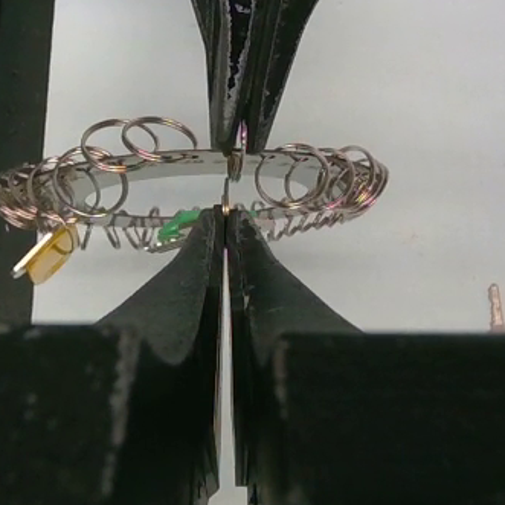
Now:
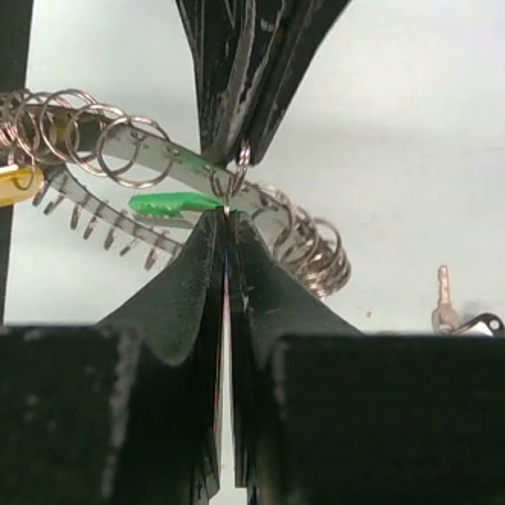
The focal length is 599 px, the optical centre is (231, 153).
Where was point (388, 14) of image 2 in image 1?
[415, 25]
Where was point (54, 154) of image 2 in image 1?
moved
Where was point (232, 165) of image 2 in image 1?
moved
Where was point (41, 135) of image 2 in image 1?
moved
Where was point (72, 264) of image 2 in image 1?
[98, 296]
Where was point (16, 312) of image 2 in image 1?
hidden
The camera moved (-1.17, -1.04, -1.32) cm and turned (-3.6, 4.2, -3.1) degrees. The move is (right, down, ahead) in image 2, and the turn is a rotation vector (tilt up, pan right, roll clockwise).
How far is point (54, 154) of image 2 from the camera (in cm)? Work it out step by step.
Same point in image 1: it moved, so can't triangulate
Depth by eye ≈ 18.2 cm
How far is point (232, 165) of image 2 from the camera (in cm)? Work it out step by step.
Same point in image 1: it moved, so can't triangulate
Depth by eye ≈ 16.5 cm
